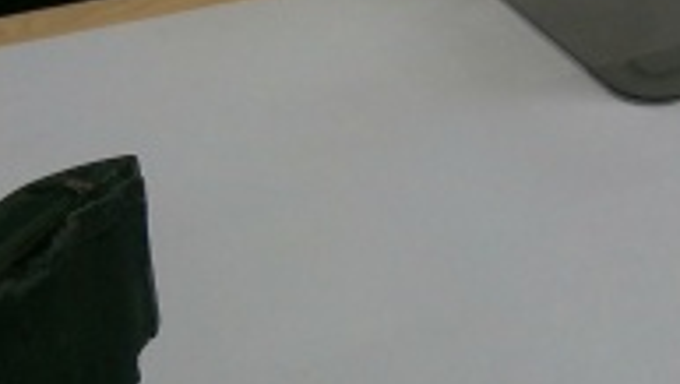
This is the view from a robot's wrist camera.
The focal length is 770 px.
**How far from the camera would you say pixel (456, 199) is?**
Seen from the camera, pixel (456, 199) lies at a depth of 11 in.

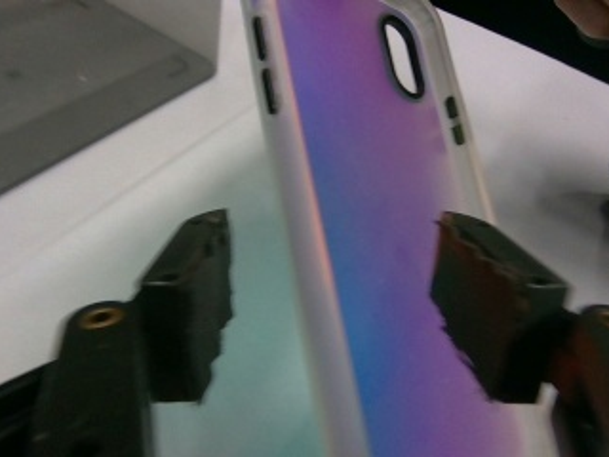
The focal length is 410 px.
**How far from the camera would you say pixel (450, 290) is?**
Seen from the camera, pixel (450, 290) lies at a depth of 4 in.

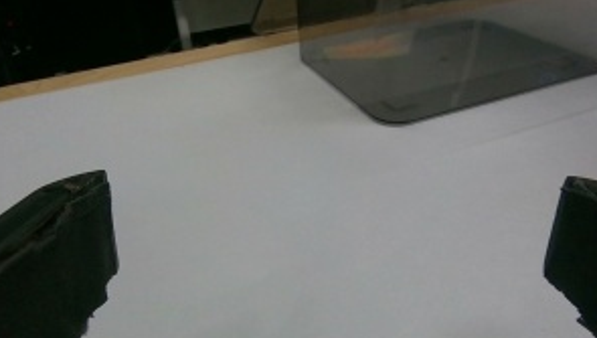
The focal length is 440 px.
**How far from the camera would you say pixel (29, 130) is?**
Seen from the camera, pixel (29, 130) lies at a depth of 13 in.

